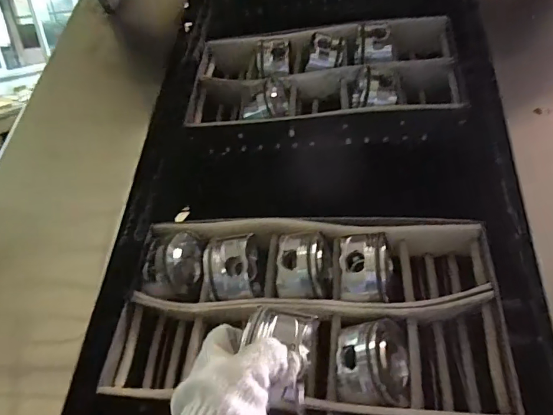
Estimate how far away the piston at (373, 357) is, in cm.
44.6
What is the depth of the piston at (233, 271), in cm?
53.7
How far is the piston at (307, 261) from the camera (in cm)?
51.2
